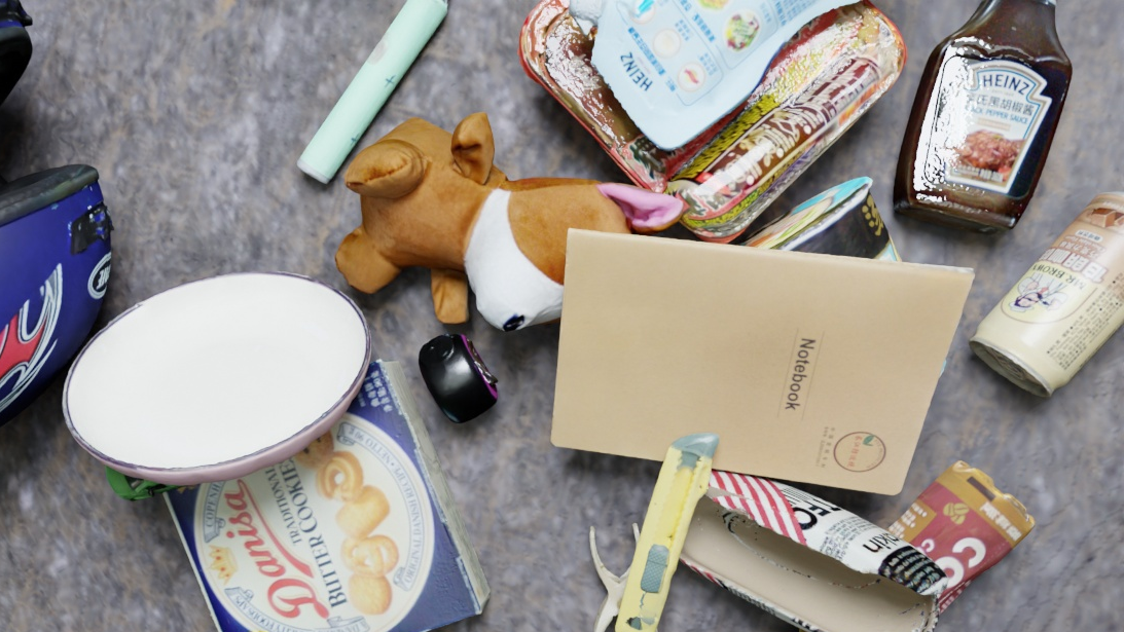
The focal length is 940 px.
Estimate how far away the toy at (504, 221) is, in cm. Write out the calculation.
Edges: (337, 265), (683, 204)
True size: about 21.8 cm
Apparent size = sqrt((683 - 337)^2 + (265 - 204)^2) = 351 px
Depth = focal length * true size / apparent size = 940 * 21.8 / 351 = 58.4 cm
